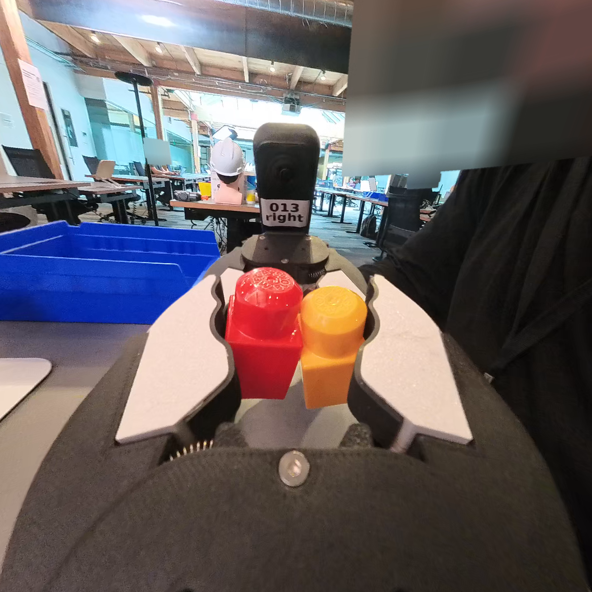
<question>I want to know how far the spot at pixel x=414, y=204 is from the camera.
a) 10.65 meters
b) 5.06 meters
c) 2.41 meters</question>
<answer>c)</answer>
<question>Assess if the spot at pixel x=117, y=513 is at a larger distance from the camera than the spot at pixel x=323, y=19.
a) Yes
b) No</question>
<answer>b)</answer>
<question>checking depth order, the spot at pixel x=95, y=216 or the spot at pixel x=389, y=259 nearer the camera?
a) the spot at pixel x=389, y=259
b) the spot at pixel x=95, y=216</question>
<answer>a)</answer>
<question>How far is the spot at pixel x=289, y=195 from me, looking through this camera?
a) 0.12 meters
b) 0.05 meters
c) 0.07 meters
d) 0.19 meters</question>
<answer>d)</answer>
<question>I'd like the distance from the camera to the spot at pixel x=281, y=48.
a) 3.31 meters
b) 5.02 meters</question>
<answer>a)</answer>
